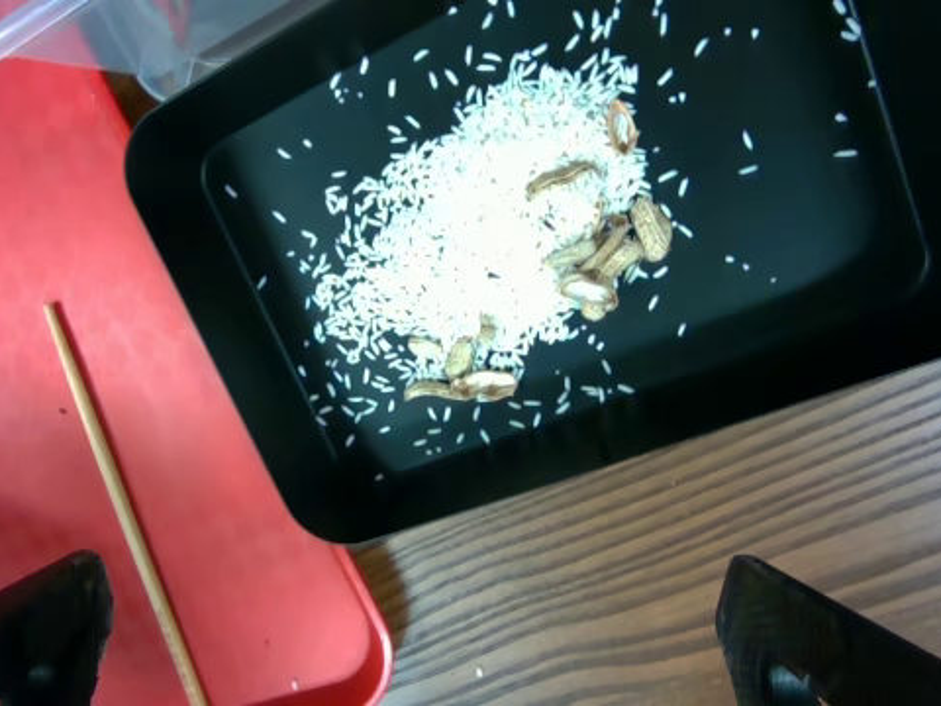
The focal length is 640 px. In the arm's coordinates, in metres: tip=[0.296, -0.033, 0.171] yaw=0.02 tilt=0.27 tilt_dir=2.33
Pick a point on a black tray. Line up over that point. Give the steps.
Black tray: at (887, 244)
Where the gripper would land: (493, 339)
Offset right in the image: about 0.142 m
Offset up in the image: about 0.042 m
Image right, in the arm's axes = (cos(yaw), sin(yaw)) = (cos(0.02), sin(0.02)) = (1.000, 0.020)
Image up, in the arm's axes = (-sin(yaw), cos(yaw)) = (-0.020, 1.000)
Move = offset right * image right + offset up * image up = 0.142 * (1.000, 0.020) + 0.042 * (-0.020, 1.000) = (0.141, 0.045) m
New position = tip + move = (0.296, -0.033) + (0.141, 0.045) = (0.437, 0.012) m
Distance to move = sqrt(0.141^2 + 0.045^2) = 0.148 m
Lined up to begin with (within 0.02 m)? 0.148 >= 0.02, so no
